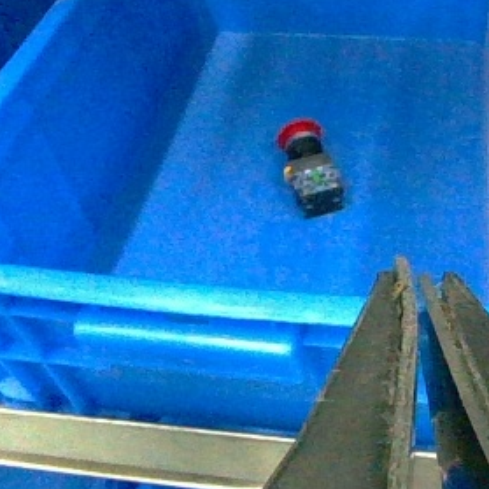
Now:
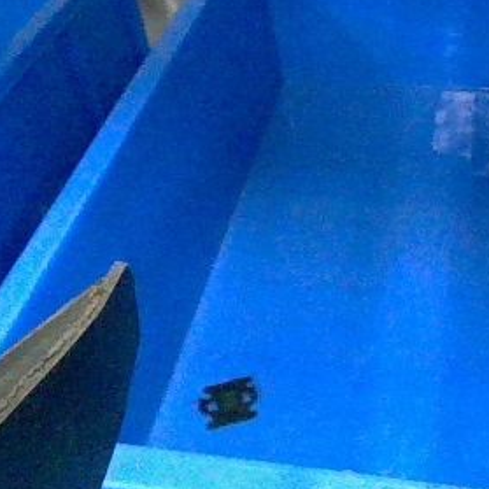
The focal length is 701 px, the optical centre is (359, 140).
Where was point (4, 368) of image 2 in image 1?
on the gripper
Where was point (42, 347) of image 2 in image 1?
on the gripper
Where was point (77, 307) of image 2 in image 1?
on the gripper
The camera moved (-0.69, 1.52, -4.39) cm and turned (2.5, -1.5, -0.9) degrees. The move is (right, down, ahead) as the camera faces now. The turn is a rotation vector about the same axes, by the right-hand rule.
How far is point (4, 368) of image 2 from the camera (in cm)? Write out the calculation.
In image 1: it moves with the camera, so can't triangulate
Estimated depth ≈ 7.8 cm
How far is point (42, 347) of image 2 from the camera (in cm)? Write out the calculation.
In image 1: it moves with the camera, so can't triangulate
Estimated depth ≈ 8.1 cm
